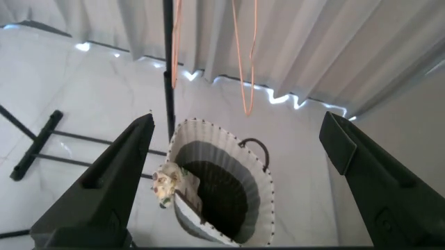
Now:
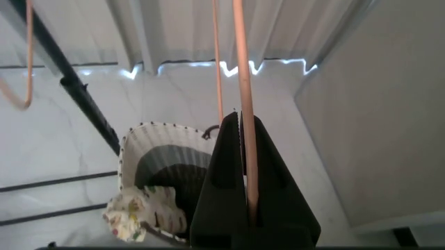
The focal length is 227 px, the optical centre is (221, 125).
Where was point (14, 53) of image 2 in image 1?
[112, 35]
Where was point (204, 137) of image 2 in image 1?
[239, 145]
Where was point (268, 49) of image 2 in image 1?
[315, 90]
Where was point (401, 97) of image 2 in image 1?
[423, 168]
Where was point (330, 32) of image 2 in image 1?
[377, 92]
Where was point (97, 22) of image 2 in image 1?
[181, 29]
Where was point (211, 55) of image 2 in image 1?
[263, 81]
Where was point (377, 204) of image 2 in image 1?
out of view
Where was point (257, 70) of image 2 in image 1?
[299, 106]
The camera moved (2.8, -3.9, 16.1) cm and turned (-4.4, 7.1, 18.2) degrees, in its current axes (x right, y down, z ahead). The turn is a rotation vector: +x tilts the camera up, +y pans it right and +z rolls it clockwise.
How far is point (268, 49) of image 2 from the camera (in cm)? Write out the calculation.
Match in image 1: (315, 90)
Lens distortion: small
Corrected for the turn = (315, 90) rotated by (4.4, -7.1, -18.2) degrees = (268, 51)
Disparity in y = 51 - 49 = 2 px, too small to triangulate
Depth by eye ≈ 147.3 cm
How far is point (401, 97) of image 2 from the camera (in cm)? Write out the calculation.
Match in image 1: (423, 168)
Lens distortion: small
Corrected for the turn = (423, 168) rotated by (4.4, -7.1, -18.2) degrees = (378, 93)
Disparity in x = 378 - 401 = -23 px
Pixels from centre = 378 - 221 = 157 px
Depth = (focal length * move right - pixels from centre * move ahead) / disparity = (227 * 2.8 - 157 * 16.1) / (-23) = (635.6 - 2527.7) / (-23) = -1892.1 / (-23) = 82.3 cm
